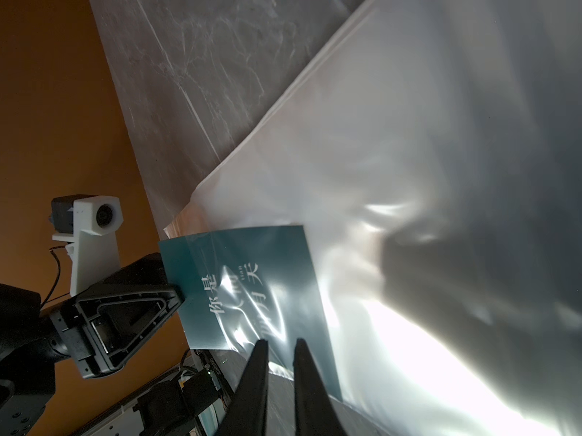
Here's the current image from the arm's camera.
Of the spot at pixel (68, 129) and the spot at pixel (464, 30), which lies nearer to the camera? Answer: The spot at pixel (464, 30)
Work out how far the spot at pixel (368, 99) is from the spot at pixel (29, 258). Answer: 73.1 centimeters
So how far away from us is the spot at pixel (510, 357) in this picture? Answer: 7.9 centimeters
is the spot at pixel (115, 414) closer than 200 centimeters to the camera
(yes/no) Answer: Yes
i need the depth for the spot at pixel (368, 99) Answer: 7.9 centimeters
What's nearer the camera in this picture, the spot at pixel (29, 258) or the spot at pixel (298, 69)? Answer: The spot at pixel (298, 69)
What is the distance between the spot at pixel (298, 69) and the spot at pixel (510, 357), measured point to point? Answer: 12.6 centimeters
